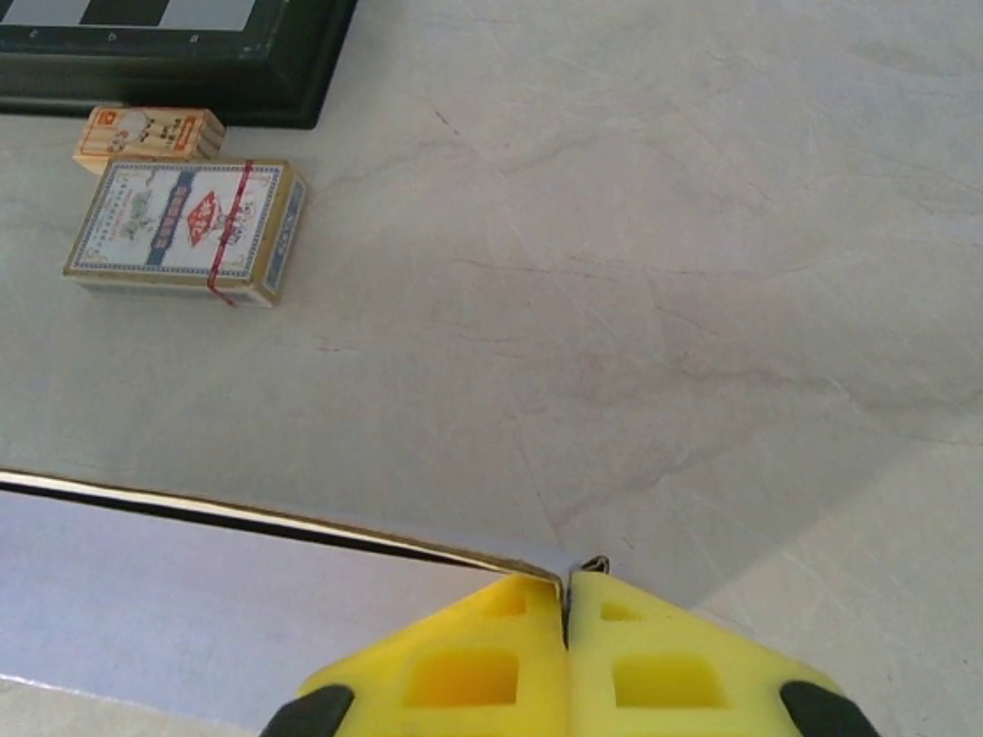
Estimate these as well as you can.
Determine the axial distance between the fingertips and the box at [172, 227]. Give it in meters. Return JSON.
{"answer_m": 0.205}
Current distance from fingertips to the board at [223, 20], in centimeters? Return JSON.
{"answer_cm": 29.7}
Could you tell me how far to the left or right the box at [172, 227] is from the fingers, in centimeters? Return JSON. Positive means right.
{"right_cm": -15.8}
